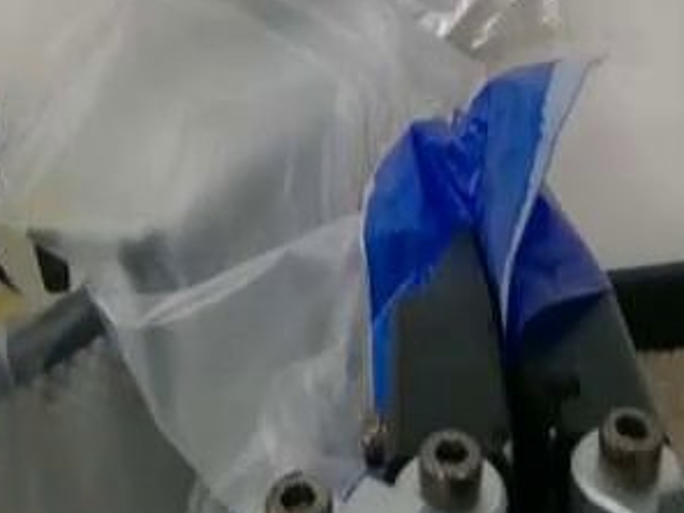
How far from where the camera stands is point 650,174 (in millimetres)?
446

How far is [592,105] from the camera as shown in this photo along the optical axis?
0.45m

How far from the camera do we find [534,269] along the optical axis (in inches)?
4.41

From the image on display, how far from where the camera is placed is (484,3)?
17.27 inches

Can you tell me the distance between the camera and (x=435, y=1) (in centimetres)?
44.6

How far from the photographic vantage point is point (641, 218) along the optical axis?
0.46m

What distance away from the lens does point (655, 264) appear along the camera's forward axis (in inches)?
18.31
